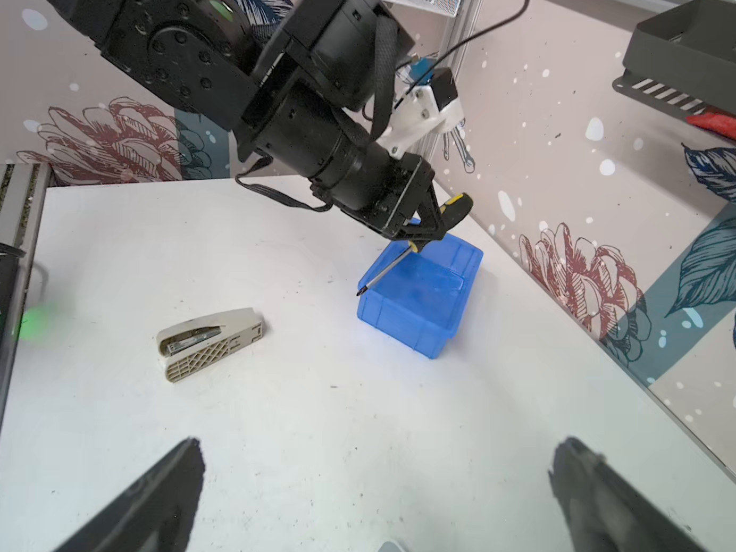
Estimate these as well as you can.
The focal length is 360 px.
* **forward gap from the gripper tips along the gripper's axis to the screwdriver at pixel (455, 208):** 11.6 in
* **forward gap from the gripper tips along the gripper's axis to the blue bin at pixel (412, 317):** 11.6 in
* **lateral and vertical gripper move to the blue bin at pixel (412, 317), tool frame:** 1.5 in to the right and 6.7 in down
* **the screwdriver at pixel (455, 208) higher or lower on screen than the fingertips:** higher
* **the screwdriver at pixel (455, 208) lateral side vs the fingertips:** right
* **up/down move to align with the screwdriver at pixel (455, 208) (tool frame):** 1.6 in down
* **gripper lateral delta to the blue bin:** 1.5 in to the right
